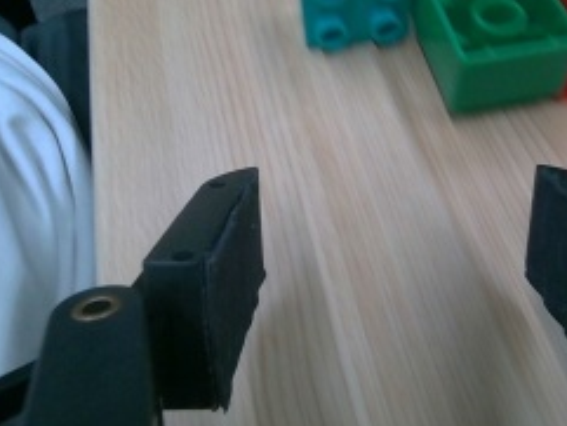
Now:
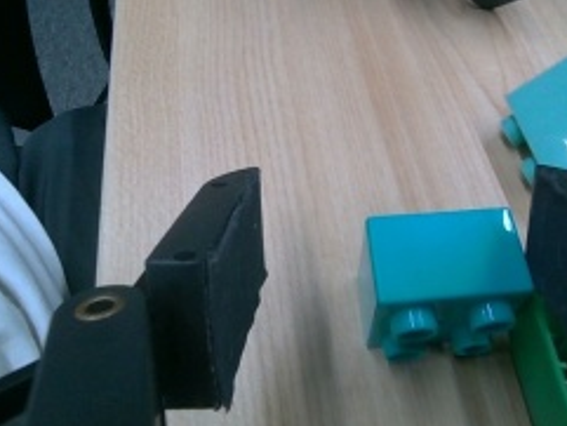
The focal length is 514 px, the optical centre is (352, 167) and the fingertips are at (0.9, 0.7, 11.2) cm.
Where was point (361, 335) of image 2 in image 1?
[300, 40]
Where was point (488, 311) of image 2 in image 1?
out of view
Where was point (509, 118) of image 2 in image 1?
out of view
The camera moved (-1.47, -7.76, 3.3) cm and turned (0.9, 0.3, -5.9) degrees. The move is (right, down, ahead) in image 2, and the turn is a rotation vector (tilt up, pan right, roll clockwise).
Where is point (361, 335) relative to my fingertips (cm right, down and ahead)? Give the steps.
Match in image 1: (300, 40)
Lens distortion: small
With the camera's turn undone = (300, 40) rotated by (-0.9, -0.3, 5.9) degrees = (310, 44)
Parallax in y = 44 - 335 = -291 px
Pixels from centre = 44 - 167 = -123 px
Depth = (focal length · move down - pixels from centre · move ahead) / parallax = (514 · (-7.76) - (-123) · 3.3) / (-291) = (-3988.64 - (-405.9)) / (-291) = -3582.74 / (-291) = 12.3 cm
Right of the camera = (x - centre x) · depth / focal length = (361 - 352) · 12.3 / 514 = 0.2 cm
Down from the camera = (y - centre y) · depth / focal length = (335 - 167) · 12.3 / 514 = 4.0 cm
Offset = (right, down, depth) - fingertips = (0.2, 4.0, 12.3) - (0.9, 0.7, 11.2) = (-0.7, 3.3, 1.1) cm
Is that point where the fingertips would close? no
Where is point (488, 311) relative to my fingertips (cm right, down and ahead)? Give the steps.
Match in image 1: out of view, so can't triangulate
Depth by eye ≈ 10.3 cm
Right of the camera = (x - centre x) · depth / focal length = (488 - 352) · 10.3 / 514 = 2.7 cm
Down from the camera = (y - centre y) · depth / focal length = (311 - 167) · 10.3 / 514 = 2.9 cm
Offset = (right, down, depth) - fingertips = (2.7, 2.9, 10.3) - (0.9, 0.7, 11.2) = (1.8, 2.2, -0.9) cm
Is that point where the fingertips would close? no
